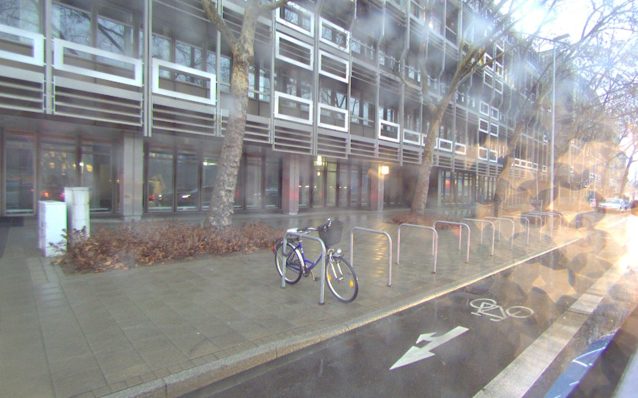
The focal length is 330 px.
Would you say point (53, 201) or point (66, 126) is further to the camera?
point (66, 126)

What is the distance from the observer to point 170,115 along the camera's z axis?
12316mm

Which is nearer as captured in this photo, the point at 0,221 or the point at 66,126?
the point at 0,221

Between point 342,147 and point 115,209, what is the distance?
1150 cm

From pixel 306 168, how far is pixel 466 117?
14.7 m

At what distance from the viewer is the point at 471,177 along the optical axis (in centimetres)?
3151

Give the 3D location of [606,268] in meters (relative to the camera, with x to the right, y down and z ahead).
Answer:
(6.16, 1.43, 7.22)

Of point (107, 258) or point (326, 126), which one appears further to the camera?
point (326, 126)

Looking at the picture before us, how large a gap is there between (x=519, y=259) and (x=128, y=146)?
41.3 ft

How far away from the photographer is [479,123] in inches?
1169

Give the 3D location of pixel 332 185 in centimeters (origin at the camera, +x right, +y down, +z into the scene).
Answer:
(100, -91, 2367)

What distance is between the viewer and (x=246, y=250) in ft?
25.0

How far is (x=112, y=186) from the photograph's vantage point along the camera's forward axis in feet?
45.5

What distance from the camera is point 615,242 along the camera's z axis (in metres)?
11.5

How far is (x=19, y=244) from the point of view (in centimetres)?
737

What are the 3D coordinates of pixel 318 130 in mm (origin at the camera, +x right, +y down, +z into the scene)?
(-21, -3222, 16136)

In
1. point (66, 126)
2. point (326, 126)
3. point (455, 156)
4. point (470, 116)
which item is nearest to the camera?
point (66, 126)

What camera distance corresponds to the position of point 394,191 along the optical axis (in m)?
30.2

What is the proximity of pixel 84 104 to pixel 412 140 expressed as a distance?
1781 centimetres

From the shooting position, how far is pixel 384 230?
1235 centimetres

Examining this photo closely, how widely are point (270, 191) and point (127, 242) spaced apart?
17411mm

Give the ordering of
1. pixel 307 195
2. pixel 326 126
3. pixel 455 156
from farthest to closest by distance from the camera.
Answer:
pixel 455 156 → pixel 307 195 → pixel 326 126

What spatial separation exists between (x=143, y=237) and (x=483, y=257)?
784 centimetres
